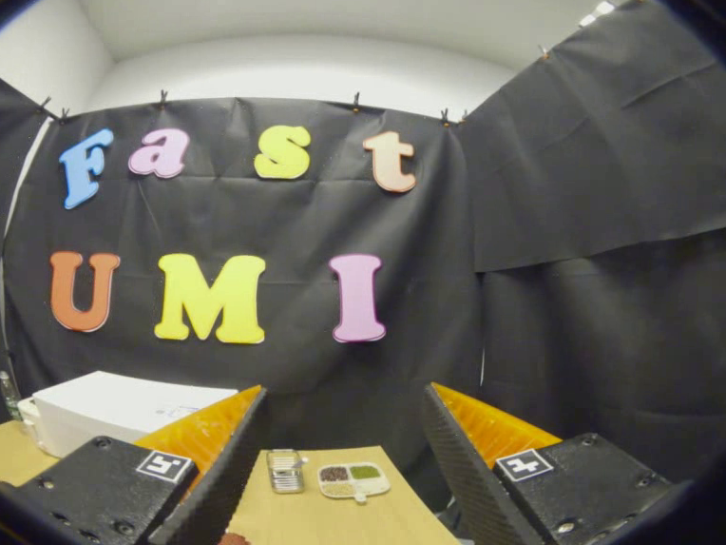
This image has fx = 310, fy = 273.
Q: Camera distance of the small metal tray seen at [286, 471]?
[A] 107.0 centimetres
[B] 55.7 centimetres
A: [B] 55.7 centimetres
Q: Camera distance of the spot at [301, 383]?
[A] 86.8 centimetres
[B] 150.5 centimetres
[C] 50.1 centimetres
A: [A] 86.8 centimetres
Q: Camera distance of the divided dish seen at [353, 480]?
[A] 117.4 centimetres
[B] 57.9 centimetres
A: [B] 57.9 centimetres
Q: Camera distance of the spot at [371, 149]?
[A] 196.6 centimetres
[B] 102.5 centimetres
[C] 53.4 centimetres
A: [B] 102.5 centimetres
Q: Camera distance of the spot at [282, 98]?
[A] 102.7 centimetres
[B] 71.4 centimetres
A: [A] 102.7 centimetres
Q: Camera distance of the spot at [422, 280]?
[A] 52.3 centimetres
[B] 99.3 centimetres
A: [B] 99.3 centimetres
